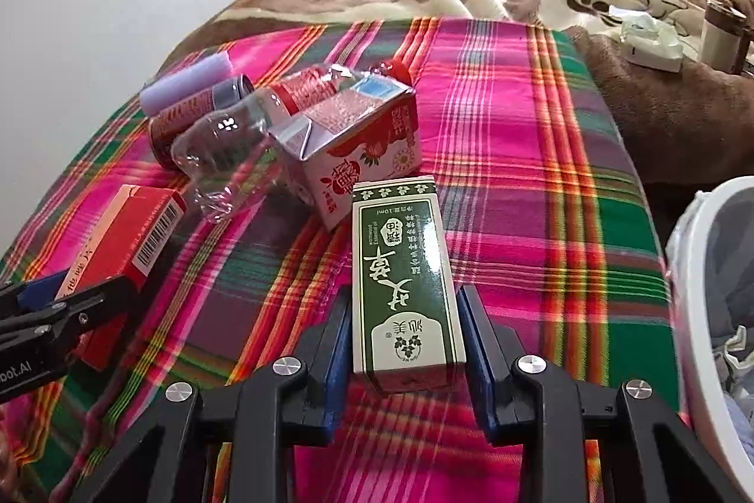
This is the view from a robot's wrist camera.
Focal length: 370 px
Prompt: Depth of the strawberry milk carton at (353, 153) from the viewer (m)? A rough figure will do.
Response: about 0.17 m

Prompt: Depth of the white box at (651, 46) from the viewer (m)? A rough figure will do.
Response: about 0.40 m

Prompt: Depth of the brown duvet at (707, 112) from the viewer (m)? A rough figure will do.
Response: about 0.38 m

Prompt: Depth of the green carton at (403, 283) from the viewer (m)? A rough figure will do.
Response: about 0.10 m

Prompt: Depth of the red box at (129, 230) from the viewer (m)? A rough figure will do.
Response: about 0.16 m

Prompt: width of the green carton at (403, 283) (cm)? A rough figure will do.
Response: about 3 cm

